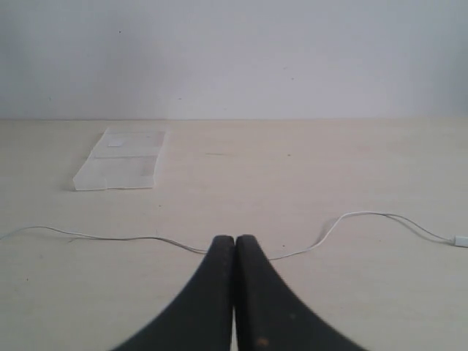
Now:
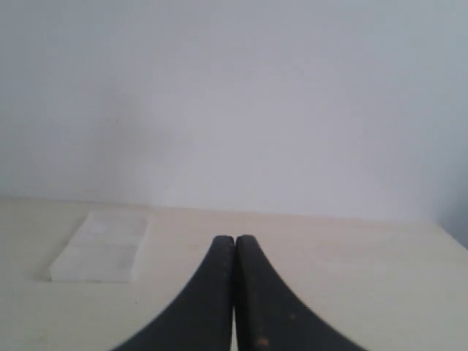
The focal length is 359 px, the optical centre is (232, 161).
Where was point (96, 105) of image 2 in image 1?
[95, 10]
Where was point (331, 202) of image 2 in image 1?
[355, 102]
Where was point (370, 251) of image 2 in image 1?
[395, 147]
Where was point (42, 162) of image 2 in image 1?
[51, 79]
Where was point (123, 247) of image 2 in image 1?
[142, 157]
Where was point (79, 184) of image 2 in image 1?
[91, 100]
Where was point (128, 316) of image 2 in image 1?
[153, 218]
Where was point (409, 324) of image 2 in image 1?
[436, 213]
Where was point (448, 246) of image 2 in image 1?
out of view
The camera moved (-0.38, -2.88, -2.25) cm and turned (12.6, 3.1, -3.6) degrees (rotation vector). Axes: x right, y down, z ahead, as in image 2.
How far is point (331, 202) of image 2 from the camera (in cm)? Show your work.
In image 1: (355, 102)
Lens distortion: small
With the camera's turn undone = (355, 102) rotated by (-12.6, -3.1, 3.6) degrees = (333, 189)
Disparity in y = 189 - 202 = -13 px
Pixels from centre = 189 - 161 = 28 px
Depth = (focal length * move down - pixels from centre * move ahead) / disparity = (359 * (-2.88) - 28 * (-2.25)) / (-13) = (-1033.92 - (-63)) / (-13) = -970.92 / (-13) = 74.7 cm
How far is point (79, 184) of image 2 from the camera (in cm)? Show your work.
In image 1: (91, 100)
Lens distortion: small
With the camera's turn undone = (91, 100) rotated by (-12.6, -3.1, 3.6) degrees = (72, 170)
Disparity in y = 170 - 184 = -14 px
Pixels from centre = 170 - 161 = 9 px
Depth = (focal length * move down - pixels from centre * move ahead) / disparity = (359 * (-2.88) - 9 * (-2.25)) / (-14) = (-1033.92 - (-20.25)) / (-14) = -1013.67 / (-14) = 72.4 cm
